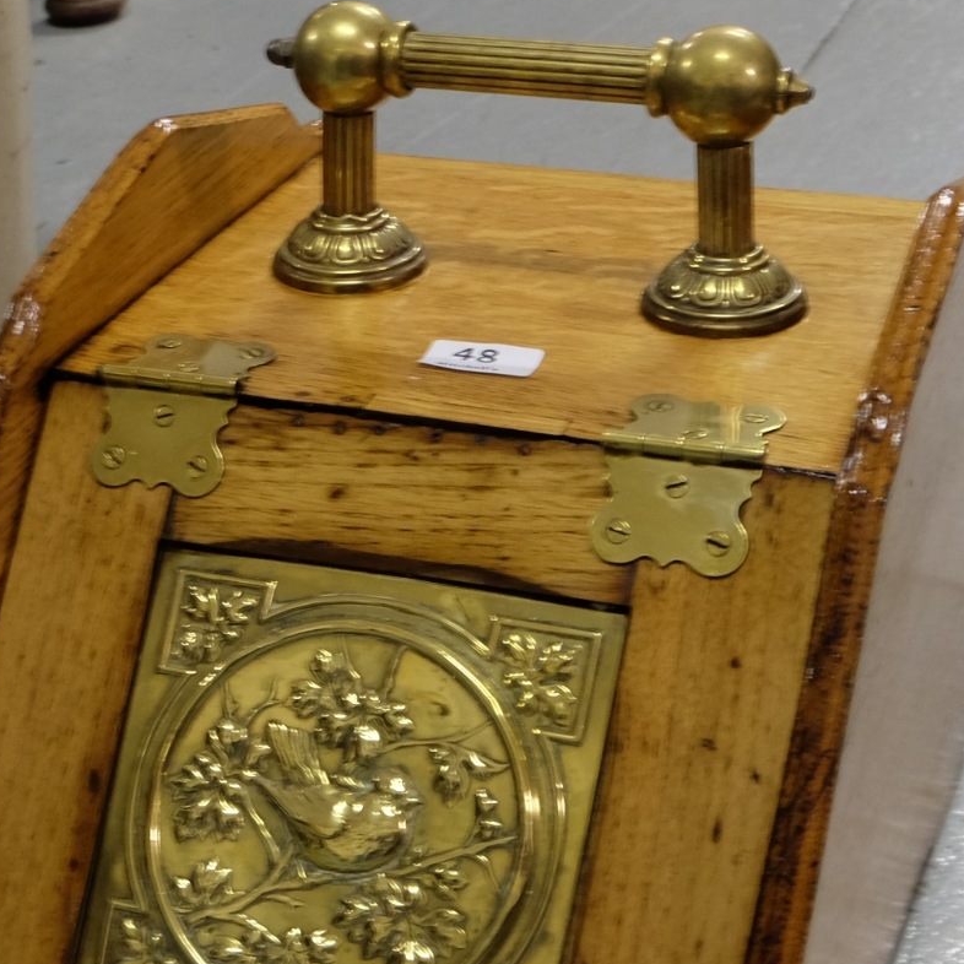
What distance is the brass carrying handle from the camera at in centimeters?
Somewhere near 103.5 centimetres.
What's the z-distance of pixel (137,827) from the camera in centimeters?
Roughly 101.9 centimetres from the viewpoint.
Any idea how far pixel (816,415) is from pixel (389,829) in centimeters?
Roughly 20.8 centimetres in a straight line.
